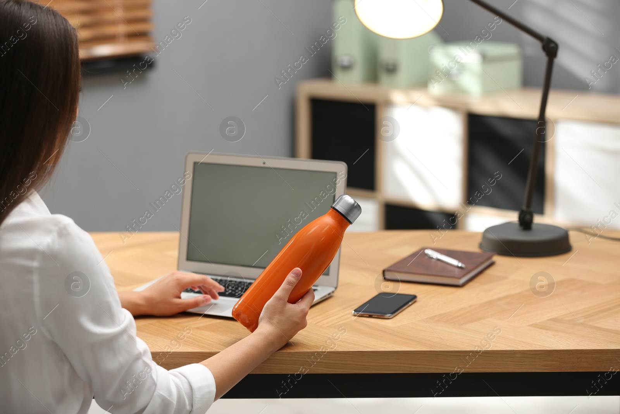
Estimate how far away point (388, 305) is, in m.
2.833
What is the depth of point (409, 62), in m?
4.964
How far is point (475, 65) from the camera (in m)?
4.706
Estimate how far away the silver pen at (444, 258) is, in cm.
303.1
